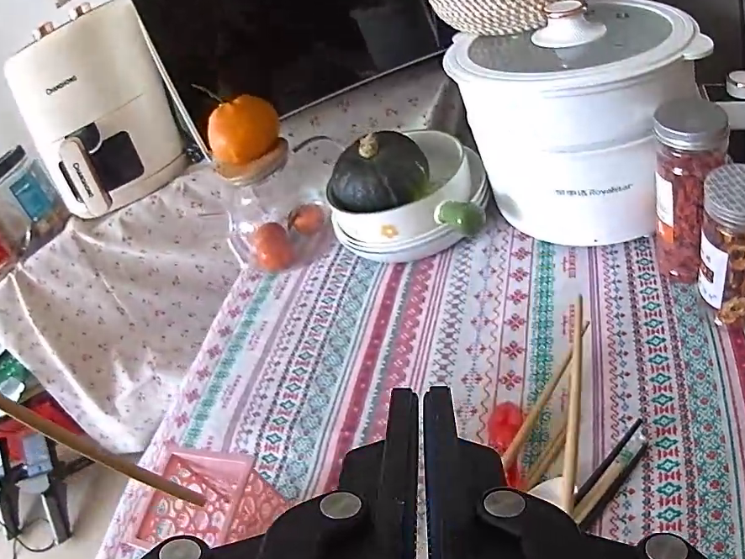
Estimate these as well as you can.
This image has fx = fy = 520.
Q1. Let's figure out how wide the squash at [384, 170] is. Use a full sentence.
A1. The span of the squash at [384, 170] from edge to edge is 0.097 meters.

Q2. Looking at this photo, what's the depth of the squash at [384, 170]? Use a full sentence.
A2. The camera is separated from the squash at [384, 170] by 0.495 meters.

